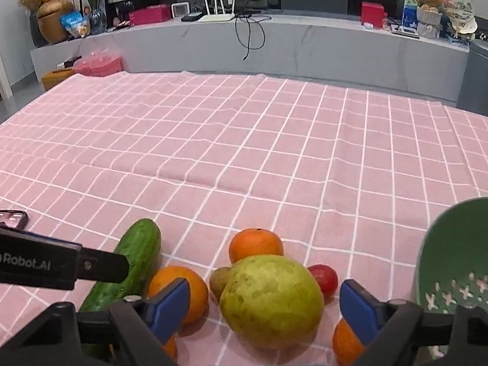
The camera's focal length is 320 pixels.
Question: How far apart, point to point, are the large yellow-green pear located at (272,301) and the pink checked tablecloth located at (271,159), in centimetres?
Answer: distance from the large yellow-green pear located at (272,301) to the pink checked tablecloth located at (271,159) is roughly 23.2cm

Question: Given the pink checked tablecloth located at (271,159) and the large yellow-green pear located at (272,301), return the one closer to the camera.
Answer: Of the large yellow-green pear located at (272,301) and the pink checked tablecloth located at (271,159), the one nearer the lens is the large yellow-green pear.

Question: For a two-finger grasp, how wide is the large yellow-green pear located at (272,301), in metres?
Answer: A gripper closing on the large yellow-green pear located at (272,301) needs an opening of about 0.064m.

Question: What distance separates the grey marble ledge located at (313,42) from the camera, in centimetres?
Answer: Looking through the camera, the grey marble ledge located at (313,42) is about 150.3cm away.

